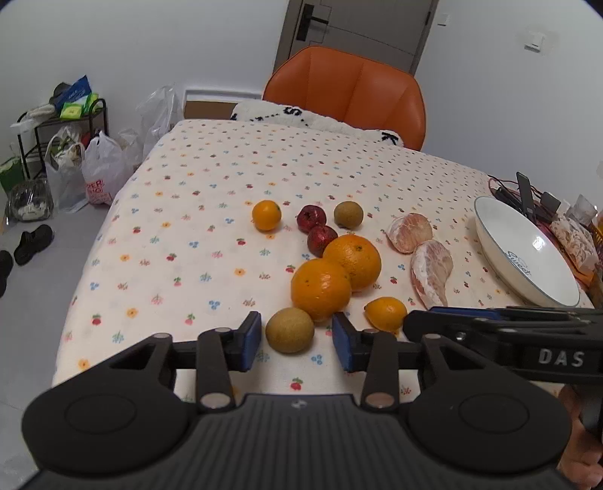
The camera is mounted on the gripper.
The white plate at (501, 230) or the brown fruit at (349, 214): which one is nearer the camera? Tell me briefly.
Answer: Closer: the brown fruit
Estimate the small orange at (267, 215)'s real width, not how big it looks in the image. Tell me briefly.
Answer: It's about 24mm across.
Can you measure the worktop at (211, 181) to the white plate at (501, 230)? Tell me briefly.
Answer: They're about 396mm apart.
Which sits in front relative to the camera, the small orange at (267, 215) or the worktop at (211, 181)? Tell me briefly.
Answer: The closer one is the small orange.
